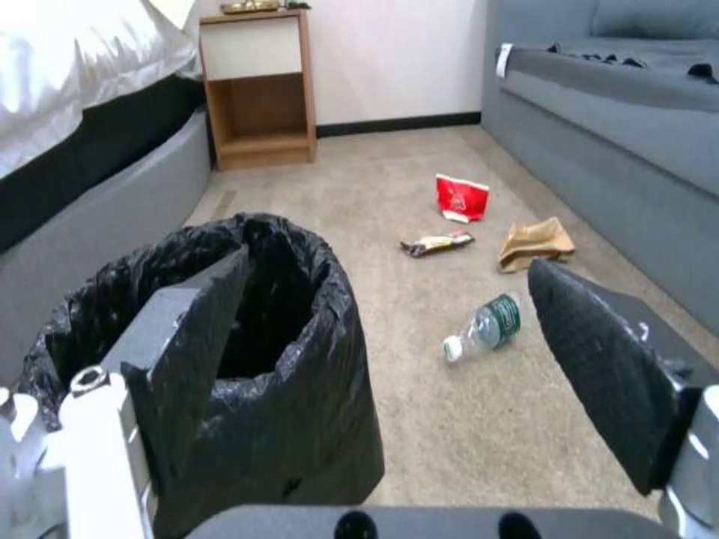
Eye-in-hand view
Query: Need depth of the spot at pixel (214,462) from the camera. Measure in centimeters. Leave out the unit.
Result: 23.4
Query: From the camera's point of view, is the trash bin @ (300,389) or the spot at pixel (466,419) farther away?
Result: spot at pixel (466,419)
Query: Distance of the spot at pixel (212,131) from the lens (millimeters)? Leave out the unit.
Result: 1531
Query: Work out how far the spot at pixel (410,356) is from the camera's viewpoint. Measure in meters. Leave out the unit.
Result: 0.679
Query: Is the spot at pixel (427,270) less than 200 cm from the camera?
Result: yes
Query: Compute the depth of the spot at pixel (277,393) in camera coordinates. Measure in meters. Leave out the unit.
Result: 0.237
